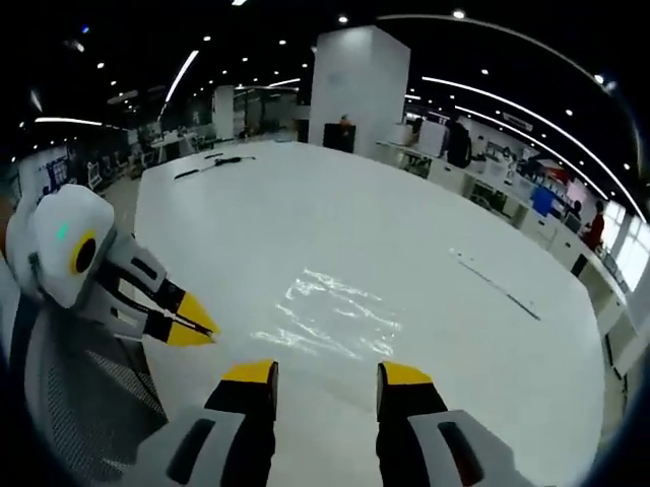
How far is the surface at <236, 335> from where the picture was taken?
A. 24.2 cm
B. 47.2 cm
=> A. 24.2 cm
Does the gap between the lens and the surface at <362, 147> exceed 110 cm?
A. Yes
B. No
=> A. Yes
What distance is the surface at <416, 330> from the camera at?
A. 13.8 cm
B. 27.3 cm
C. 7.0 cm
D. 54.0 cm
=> B. 27.3 cm
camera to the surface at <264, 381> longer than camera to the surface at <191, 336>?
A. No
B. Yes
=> A. No
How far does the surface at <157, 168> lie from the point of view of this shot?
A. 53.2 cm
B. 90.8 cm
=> B. 90.8 cm
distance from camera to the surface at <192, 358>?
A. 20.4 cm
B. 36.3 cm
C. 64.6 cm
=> A. 20.4 cm
